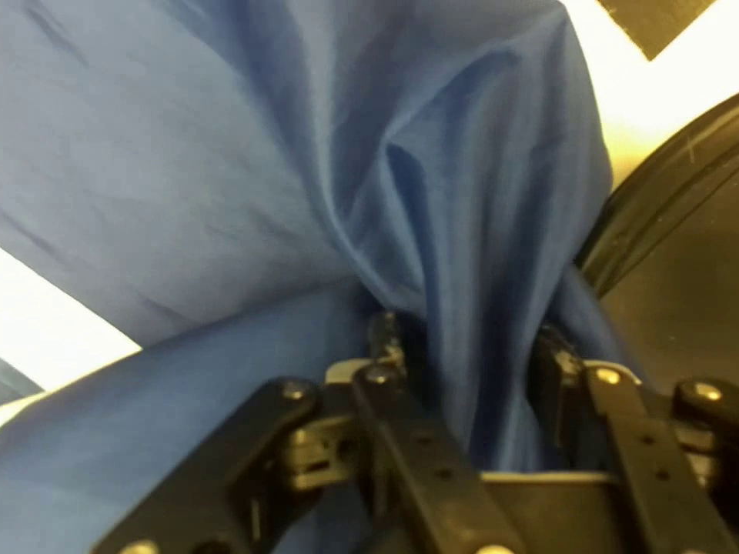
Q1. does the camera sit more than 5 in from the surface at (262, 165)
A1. yes

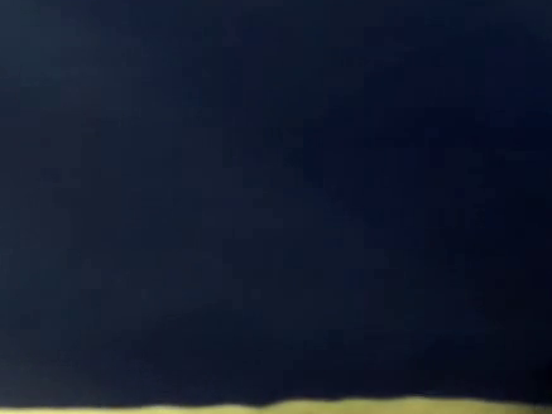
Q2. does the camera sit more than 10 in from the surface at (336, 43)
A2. no

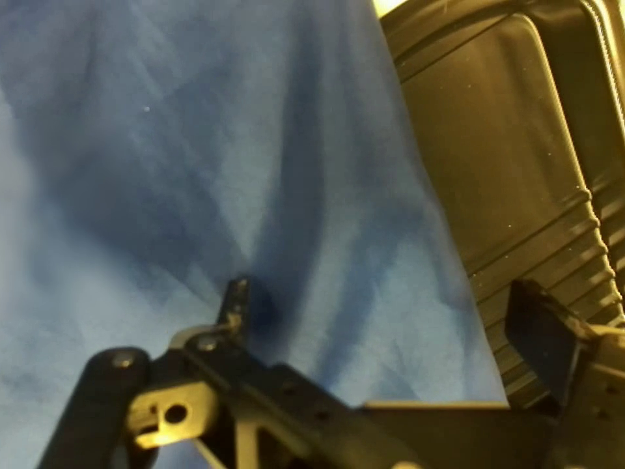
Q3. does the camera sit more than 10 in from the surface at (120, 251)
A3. no

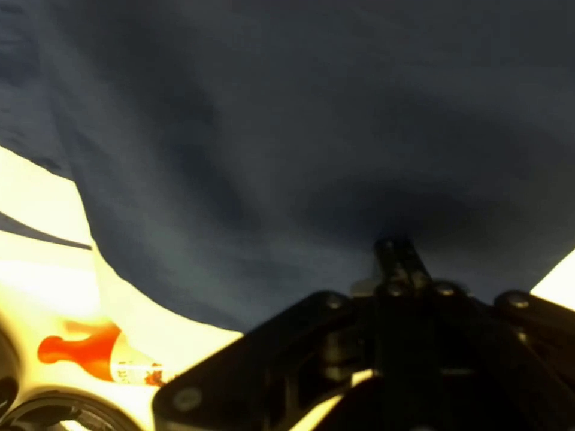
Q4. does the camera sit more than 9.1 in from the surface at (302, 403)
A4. no

